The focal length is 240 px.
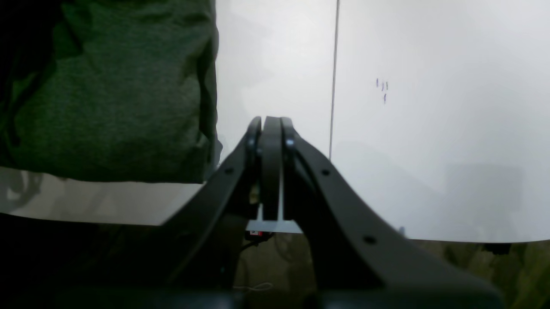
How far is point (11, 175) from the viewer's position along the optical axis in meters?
0.213

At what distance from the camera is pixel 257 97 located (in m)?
0.175

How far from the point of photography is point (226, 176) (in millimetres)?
81

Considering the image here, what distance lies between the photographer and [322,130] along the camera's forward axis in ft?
0.580

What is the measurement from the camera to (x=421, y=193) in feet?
0.602

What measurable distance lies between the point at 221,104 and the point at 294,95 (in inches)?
2.18

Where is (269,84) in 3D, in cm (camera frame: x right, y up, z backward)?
(-0.4, 5.1, -17.2)

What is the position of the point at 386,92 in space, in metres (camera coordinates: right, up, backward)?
(0.078, 0.044, -0.166)

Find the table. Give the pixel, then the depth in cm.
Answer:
(430, 128), 17.1 cm

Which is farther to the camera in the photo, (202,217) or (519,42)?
(519,42)

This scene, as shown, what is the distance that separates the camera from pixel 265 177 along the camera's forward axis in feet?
0.306

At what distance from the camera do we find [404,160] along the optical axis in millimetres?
178

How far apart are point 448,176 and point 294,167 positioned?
153 millimetres

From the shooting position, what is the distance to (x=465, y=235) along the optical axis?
191mm

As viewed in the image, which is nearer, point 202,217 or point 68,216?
point 202,217

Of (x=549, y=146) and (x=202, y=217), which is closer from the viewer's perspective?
(x=202, y=217)

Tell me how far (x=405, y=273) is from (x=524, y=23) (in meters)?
0.202

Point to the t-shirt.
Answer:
[108, 95]

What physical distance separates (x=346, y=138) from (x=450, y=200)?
3.81 inches
